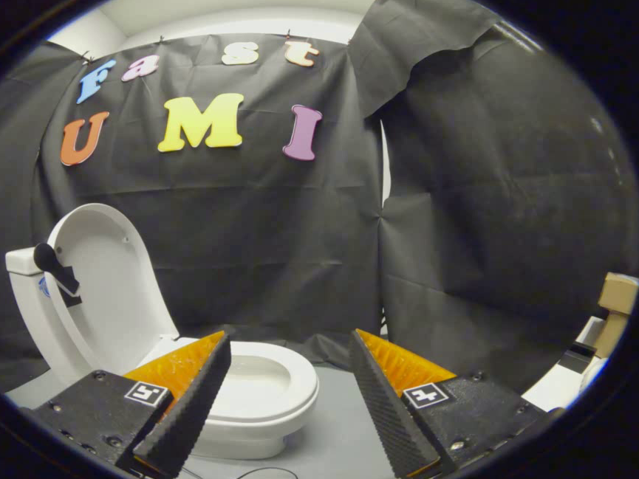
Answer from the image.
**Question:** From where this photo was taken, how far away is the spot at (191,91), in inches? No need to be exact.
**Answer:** 31 inches

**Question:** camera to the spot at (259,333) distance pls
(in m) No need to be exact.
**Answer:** 1.09 metres

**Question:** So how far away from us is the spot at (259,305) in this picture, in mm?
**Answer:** 1083 millimetres

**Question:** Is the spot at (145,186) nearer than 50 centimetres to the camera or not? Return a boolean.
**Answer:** false

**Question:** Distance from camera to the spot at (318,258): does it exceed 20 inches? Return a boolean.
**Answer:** true

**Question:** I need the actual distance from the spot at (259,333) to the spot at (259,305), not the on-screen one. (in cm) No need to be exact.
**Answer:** 18 centimetres

